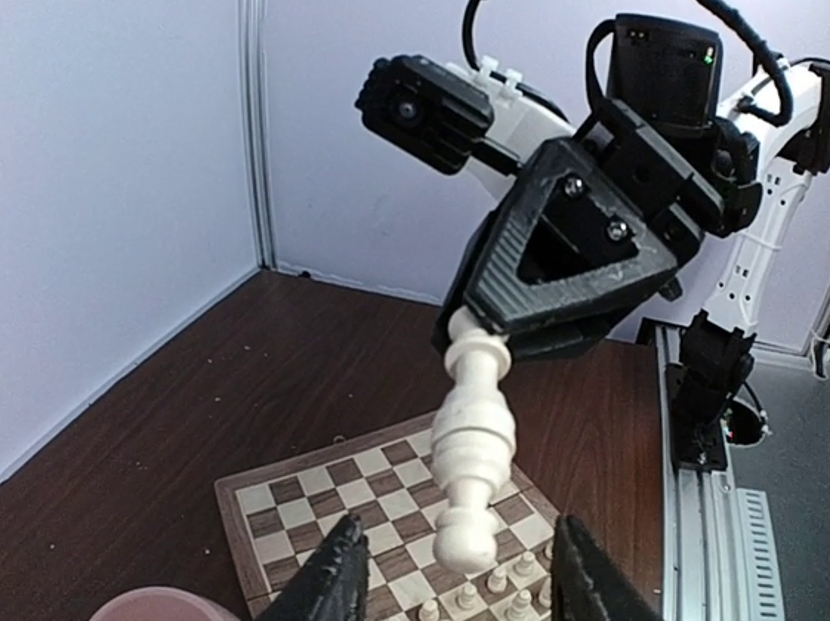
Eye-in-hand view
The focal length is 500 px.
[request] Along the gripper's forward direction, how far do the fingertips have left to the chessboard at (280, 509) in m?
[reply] 0.224 meters.
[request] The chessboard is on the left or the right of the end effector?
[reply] Left.
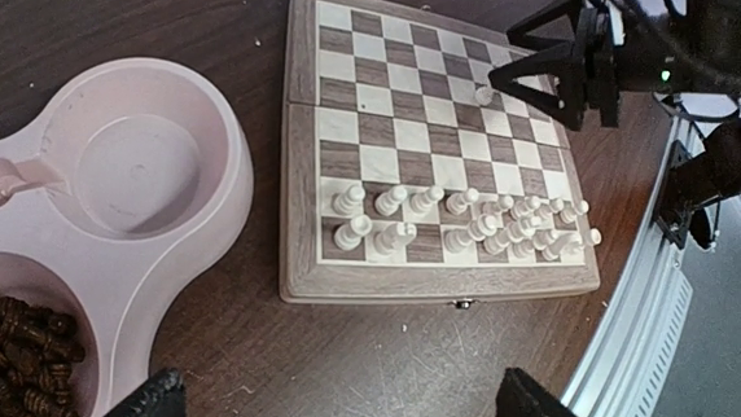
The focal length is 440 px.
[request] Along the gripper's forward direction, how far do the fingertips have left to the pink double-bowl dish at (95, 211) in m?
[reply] 0.160 meters.
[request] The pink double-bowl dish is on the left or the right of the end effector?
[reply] Left.
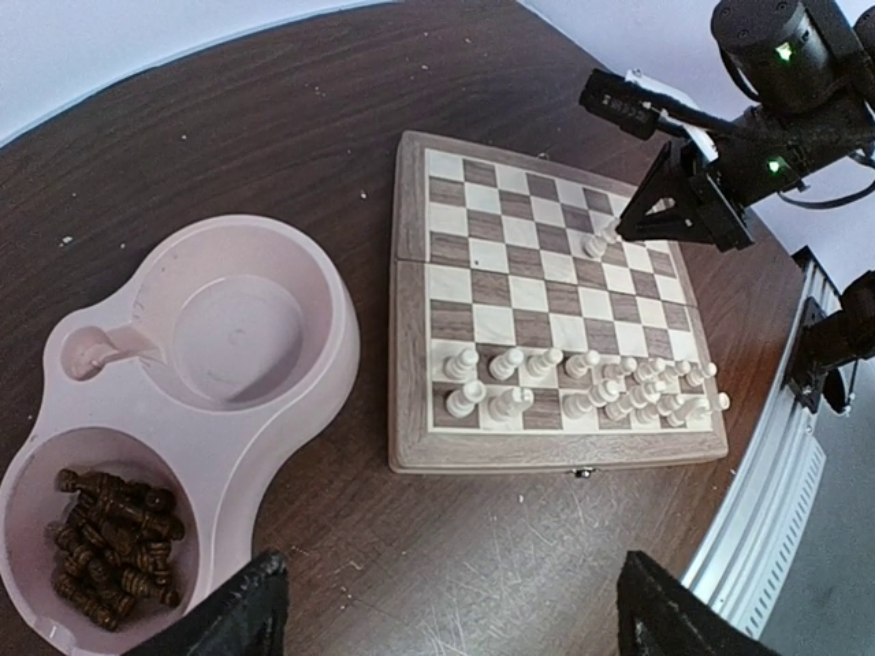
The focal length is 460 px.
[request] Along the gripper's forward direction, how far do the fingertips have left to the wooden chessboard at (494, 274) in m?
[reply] 0.267 meters.
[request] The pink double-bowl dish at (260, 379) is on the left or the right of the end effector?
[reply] Left.
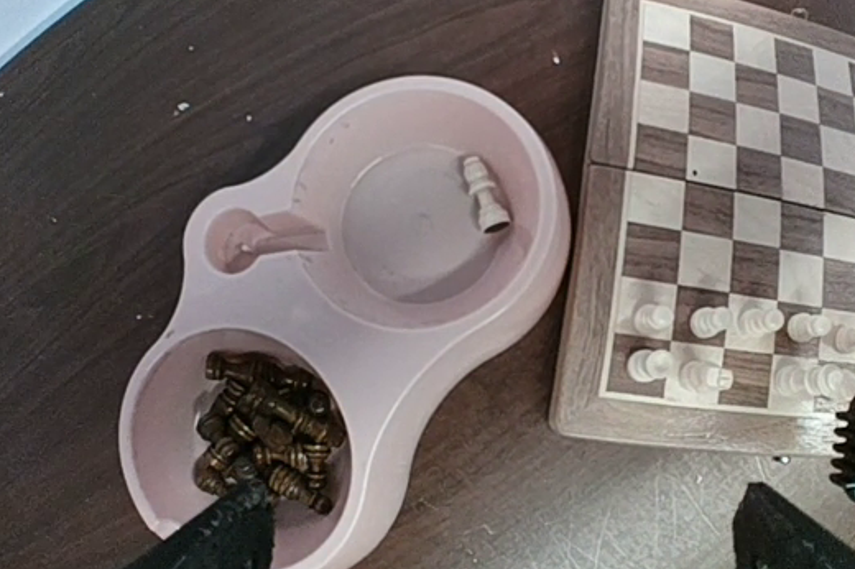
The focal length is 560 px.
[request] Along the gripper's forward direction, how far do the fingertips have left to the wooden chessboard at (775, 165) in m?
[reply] 0.228 meters.
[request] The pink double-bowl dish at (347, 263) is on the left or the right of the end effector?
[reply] Left.
